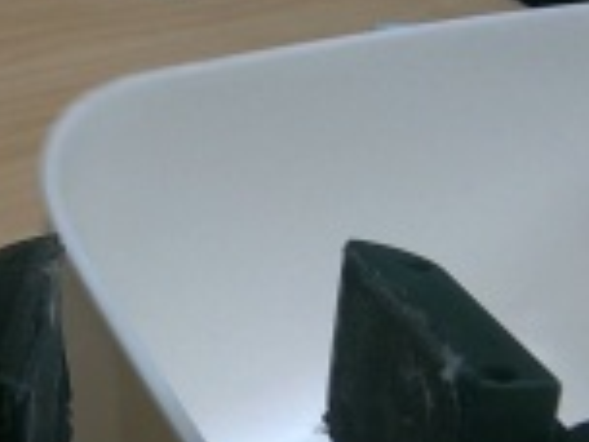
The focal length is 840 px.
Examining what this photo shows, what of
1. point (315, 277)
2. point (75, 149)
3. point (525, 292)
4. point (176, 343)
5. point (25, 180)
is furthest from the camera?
point (25, 180)

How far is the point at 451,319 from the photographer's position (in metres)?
0.089

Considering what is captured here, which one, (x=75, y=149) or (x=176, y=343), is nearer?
(x=75, y=149)

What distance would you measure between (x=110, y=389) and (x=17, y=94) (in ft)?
1.030

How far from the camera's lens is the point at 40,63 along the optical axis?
413mm

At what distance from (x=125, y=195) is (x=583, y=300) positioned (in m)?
0.188

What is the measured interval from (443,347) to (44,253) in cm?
4.7

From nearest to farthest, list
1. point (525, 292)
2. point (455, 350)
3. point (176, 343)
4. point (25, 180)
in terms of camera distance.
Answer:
point (455, 350)
point (176, 343)
point (525, 292)
point (25, 180)

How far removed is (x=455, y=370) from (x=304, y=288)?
6.17 inches

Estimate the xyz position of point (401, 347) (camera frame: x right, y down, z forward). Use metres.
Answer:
(0.010, 0.013, 0.089)

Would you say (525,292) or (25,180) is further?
(25,180)

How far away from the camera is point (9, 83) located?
0.394 m

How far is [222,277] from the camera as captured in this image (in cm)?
21.1

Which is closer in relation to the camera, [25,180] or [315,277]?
[315,277]

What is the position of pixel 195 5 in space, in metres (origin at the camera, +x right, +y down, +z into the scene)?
(-0.060, -0.127, 0.508)

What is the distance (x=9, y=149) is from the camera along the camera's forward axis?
1.169ft

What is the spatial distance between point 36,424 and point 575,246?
0.249 meters

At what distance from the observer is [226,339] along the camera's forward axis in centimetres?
22.5

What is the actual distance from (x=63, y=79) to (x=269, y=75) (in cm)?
25.0

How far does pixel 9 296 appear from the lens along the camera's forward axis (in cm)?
8.6

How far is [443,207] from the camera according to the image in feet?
0.845

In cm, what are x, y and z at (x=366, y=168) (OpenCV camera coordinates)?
(1.7, -1.3, 22.6)

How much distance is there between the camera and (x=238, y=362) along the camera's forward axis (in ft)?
0.769
